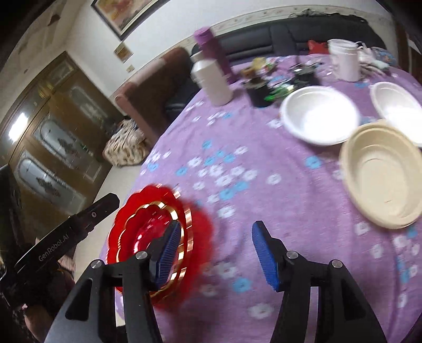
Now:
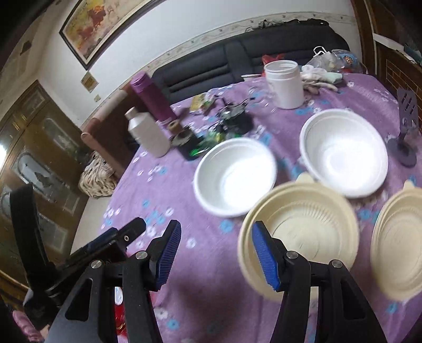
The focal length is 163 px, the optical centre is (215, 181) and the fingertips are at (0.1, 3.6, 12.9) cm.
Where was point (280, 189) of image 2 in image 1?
[369, 126]
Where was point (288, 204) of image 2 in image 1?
[372, 145]
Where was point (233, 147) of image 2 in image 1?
[315, 93]
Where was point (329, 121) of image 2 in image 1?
[390, 91]
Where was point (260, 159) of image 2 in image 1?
[341, 104]
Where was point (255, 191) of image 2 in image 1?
[340, 129]
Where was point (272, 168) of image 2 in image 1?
[355, 111]
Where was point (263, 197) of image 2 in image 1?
[357, 130]
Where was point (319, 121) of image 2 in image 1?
[382, 89]
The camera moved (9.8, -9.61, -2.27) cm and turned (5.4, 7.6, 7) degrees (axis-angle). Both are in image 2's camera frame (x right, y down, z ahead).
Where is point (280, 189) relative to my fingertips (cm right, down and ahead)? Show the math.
Match in image 1: (369, 126)
Lens distortion: too large to triangulate
Estimated depth ~ 19.8 cm
Right of the camera ~ 8.4 cm
Down from the camera ~ 1.1 cm
From the fingertips = (right, down, depth) - fingertips = (8.4, 1.1, 19.8) - (0.1, 3.6, 12.9) = (8.3, -2.5, 6.9) cm
Between the fingers? no
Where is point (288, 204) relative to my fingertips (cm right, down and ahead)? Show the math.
Match in image 1: (372, 145)
Lens distortion: too large to triangulate
Estimated depth ~ 20.6 cm
Right of the camera ~ 10.1 cm
Down from the camera ~ 3.2 cm
From the fingertips = (right, down, depth) - fingertips = (10.1, 3.2, 20.6) - (0.1, 3.6, 12.9) = (10.0, -0.4, 7.7) cm
Between the fingers? no
